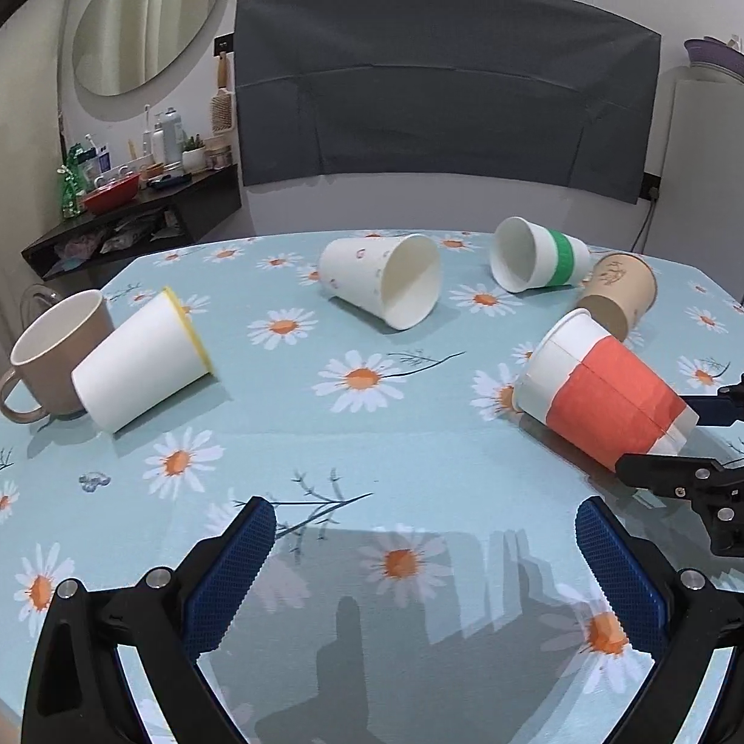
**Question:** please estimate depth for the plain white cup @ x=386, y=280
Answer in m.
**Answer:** 0.273 metres

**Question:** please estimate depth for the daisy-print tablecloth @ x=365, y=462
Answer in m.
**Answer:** 0.197 metres

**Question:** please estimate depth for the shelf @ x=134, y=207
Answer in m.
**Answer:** 0.571 metres

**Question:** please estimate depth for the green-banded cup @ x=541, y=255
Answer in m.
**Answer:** 0.312 metres

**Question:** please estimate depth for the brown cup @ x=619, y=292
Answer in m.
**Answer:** 0.263 metres

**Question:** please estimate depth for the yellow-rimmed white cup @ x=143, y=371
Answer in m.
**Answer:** 0.183 metres

